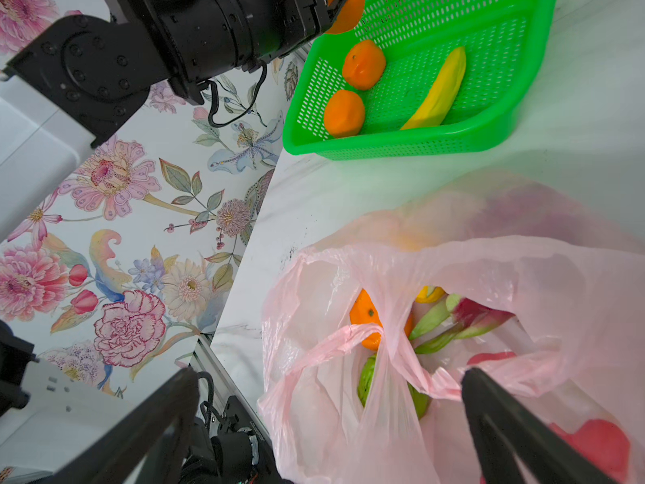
Which is farther away in this picture, pixel (116, 67) or the banana near (440, 91)? -> banana near (440, 91)
Which lies at a shorter distance from the camera: pixel (160, 255) or pixel (632, 230)? -> pixel (632, 230)
Are the camera and pixel (484, 447) separated by more than 55mm? Yes or no? -> Yes
I need to know which is nearer the camera, pixel (247, 339) or pixel (26, 91). -> pixel (26, 91)
Give me the range from the camera to pixel (429, 63). In mm, please. Digits only. -> 410
